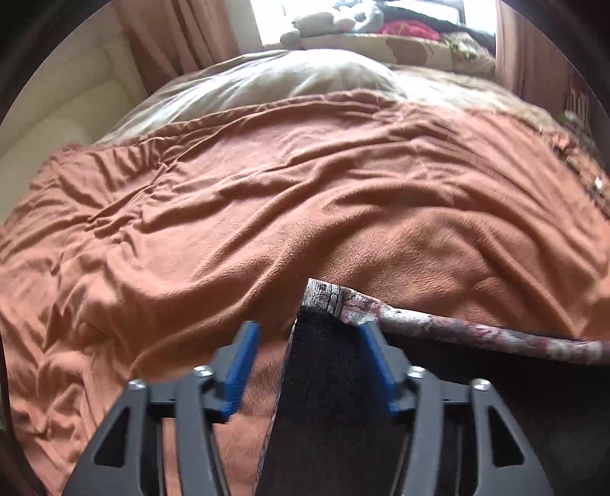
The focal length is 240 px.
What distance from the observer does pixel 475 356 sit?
0.104 m

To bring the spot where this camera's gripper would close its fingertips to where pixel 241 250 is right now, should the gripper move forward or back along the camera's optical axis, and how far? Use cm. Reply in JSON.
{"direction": "forward", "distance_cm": 4.0}

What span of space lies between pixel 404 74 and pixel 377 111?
0.547m

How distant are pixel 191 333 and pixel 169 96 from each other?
0.739 meters

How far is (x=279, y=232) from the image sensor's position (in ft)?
0.567

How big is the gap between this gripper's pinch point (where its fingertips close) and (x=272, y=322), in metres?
0.028

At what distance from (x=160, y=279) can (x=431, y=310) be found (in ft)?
0.685

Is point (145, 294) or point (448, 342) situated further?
point (145, 294)

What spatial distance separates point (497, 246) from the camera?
135 mm

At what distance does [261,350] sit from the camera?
0.471ft

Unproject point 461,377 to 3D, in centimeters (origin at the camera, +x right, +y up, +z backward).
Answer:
(8.7, -6.3, -10.1)

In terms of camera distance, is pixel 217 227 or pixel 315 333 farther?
pixel 217 227

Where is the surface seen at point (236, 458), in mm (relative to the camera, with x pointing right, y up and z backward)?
(-44, -120, -105)

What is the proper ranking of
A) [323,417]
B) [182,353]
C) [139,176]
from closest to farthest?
[323,417], [182,353], [139,176]

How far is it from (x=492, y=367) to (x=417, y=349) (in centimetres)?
5.6

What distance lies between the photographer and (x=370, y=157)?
233mm

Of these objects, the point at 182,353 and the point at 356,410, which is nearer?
the point at 356,410

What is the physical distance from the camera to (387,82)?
408 mm

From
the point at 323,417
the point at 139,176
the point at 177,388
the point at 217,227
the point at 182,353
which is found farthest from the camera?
the point at 139,176

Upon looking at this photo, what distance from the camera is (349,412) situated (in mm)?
100

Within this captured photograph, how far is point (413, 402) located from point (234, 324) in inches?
4.62

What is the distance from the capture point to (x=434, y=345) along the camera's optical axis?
0.111 meters

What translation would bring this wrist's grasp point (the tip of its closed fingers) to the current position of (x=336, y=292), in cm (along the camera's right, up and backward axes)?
(1.6, 2.1, 0.7)

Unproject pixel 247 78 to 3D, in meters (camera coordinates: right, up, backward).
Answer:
(-0.135, 0.421, -0.393)

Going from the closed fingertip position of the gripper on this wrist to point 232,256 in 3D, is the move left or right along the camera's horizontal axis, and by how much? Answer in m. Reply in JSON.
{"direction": "left", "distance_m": 0.055}

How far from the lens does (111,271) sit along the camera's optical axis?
0.580 feet

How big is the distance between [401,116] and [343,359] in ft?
1.187
